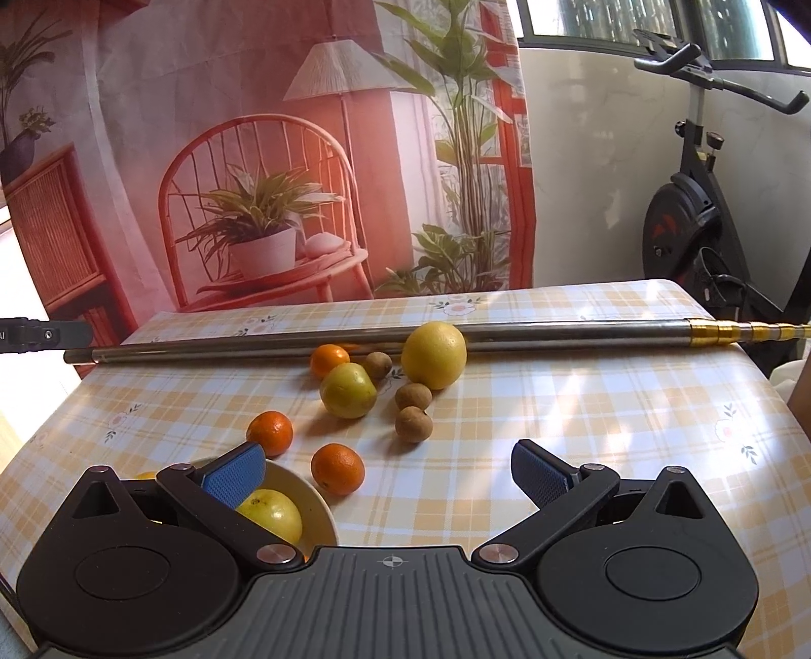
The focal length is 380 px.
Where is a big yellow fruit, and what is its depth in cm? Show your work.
Position in the image: (435, 351)
Edge pixels: (422, 384), (447, 323)
Apparent span = √((447 - 422)² + (384 - 323)²) = 66 px
Actual span ≈ 5.6 cm
Distance from the camera = focal length · actual span / apparent span = 380 · 5.6 / 66 = 32.2 cm
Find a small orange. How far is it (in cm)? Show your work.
Position in the image: (336, 468)
Edge pixels: (316, 451), (359, 487)
Apparent span = √((359 - 316)² + (487 - 451)²) = 56 px
Actual span ≈ 3.8 cm
Distance from the camera = focal length · actual span / apparent span = 380 · 3.8 / 56 = 25.8 cm
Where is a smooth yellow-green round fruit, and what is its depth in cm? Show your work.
Position in the image: (347, 390)
Edge pixels: (333, 368), (361, 416)
Apparent span = √((361 - 333)² + (416 - 368)²) = 56 px
Actual span ≈ 4.5 cm
Distance from the camera = focal length · actual span / apparent span = 380 · 4.5 / 56 = 30.5 cm
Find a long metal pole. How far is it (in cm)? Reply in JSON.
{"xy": [558, 335], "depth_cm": 33.2}
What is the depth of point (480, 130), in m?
0.76
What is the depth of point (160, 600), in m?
0.04
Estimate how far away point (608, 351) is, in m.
0.33
